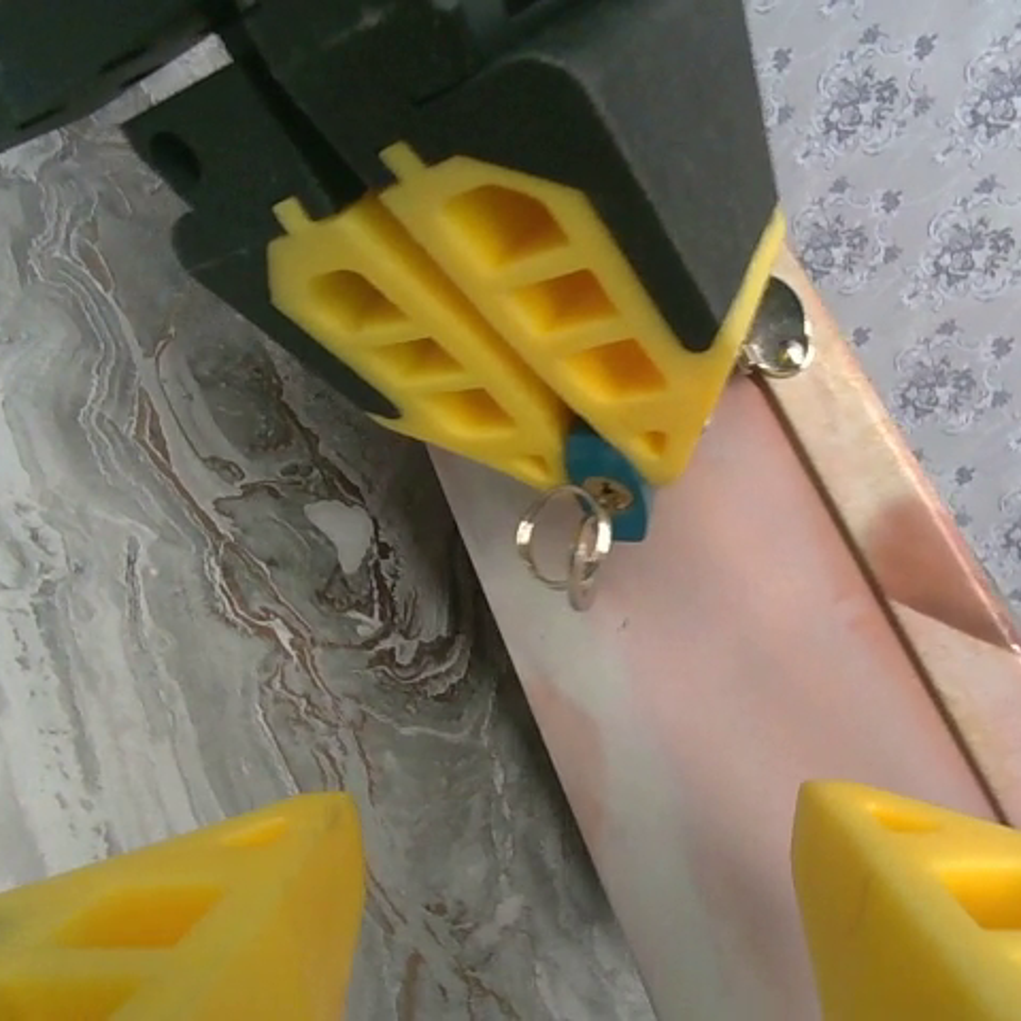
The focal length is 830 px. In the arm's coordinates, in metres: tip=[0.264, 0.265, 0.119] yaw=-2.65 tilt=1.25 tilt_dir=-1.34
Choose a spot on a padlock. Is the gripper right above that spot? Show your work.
Padlock: pixel (596, 456)
Spot straight below the gripper: (237, 990)
Offset right in the image ≈ -0.003 m
Offset up in the image ≈ 0.050 m
Image right, in the arm's axes = (cos(yaw), sin(yaw)) = (cos(-2.65), sin(-2.65)) = (-0.882, -0.472)
Image up, in the arm's axes = (-sin(yaw), cos(yaw)) = (0.472, -0.882)
Move = offset right × image right + offset up × image up = -0.003 × (-0.882, -0.472) + 0.050 × (0.472, -0.882) = (0.026, -0.043) m
Target = tip + move = (0.264, 0.265) + (0.026, -0.043) = (0.290, 0.222) m
Length of the move = √(0.026² + (-0.043)²) = 0.050 m
Lined up (within 0.02 m)? 0.050 ≥ 0.02, so no
